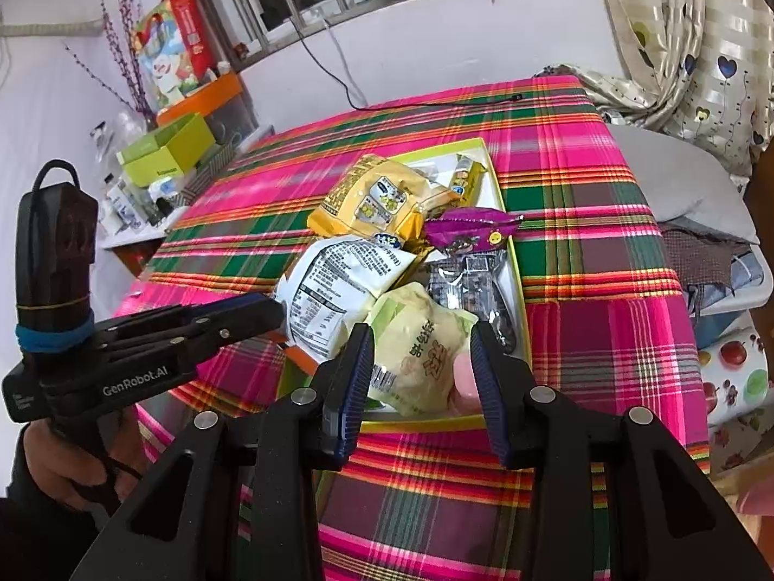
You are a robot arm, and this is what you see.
(1) Would a finger opening of 1.3 cm be too small for the purple packet at (468,229)?
[A] No
[B] Yes
Solution: [B] Yes
(2) Direction check: does moving the white packet at (335,283) to the purple packet at (468,229) mean going left or right in the image?
[A] left
[B] right
Solution: [B] right
(3) Does the width of the white packet at (335,283) fall short of 2.6 cm?
[A] Yes
[B] No
Solution: [B] No
